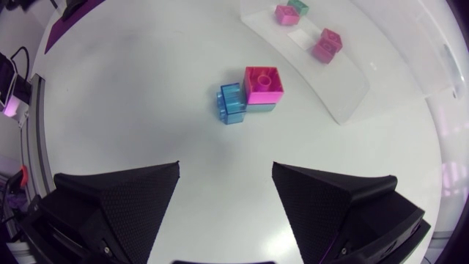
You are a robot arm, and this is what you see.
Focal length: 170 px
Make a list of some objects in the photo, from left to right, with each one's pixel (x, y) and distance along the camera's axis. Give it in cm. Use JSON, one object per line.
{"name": "blue translucent toy block", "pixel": [231, 100], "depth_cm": 15.8}
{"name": "blue translucent toy block", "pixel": [250, 108], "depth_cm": 17.1}
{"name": "pink toy block", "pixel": [262, 85], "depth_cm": 14.7}
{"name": "pink toy block", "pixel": [325, 34], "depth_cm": 20.9}
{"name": "pink toy block", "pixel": [325, 50], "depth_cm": 20.4}

